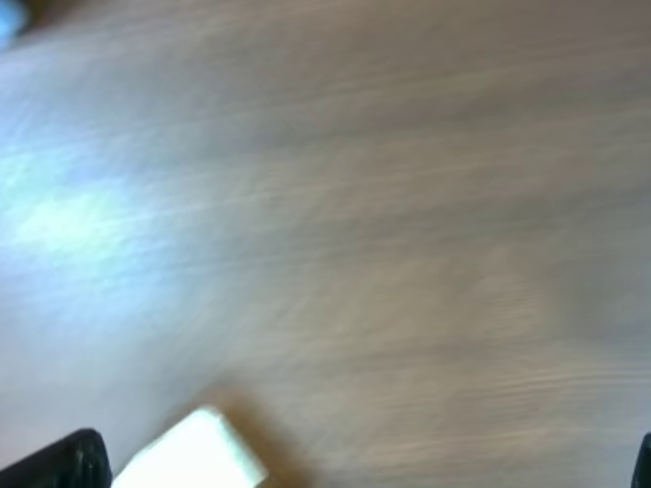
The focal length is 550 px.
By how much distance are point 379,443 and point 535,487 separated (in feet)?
0.25

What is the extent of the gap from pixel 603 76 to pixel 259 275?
0.17 metres

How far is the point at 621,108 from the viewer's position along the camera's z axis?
0.719ft

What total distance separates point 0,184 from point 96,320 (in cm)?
7.8

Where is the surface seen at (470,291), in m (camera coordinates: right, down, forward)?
(0.064, 0.021, 0.237)

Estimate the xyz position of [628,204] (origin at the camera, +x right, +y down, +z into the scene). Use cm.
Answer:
(12.9, -1.7, 22.2)

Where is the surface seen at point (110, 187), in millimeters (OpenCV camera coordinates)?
(-98, -26, 260)

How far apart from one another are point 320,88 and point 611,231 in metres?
0.14

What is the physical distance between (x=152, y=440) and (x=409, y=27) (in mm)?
226

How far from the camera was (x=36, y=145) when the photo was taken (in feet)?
0.87

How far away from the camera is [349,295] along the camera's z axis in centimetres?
24.7

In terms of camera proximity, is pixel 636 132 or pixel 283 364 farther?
pixel 283 364

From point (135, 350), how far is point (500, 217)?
0.593 ft

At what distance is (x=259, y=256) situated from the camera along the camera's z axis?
0.25 meters

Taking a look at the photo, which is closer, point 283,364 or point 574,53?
point 574,53

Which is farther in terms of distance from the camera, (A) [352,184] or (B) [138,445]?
(B) [138,445]

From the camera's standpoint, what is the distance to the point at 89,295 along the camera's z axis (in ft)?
0.88

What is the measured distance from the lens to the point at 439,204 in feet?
0.77

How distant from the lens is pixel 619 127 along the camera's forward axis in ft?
0.72

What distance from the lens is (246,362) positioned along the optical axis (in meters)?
0.26

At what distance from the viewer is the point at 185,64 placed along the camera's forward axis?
0.25 metres
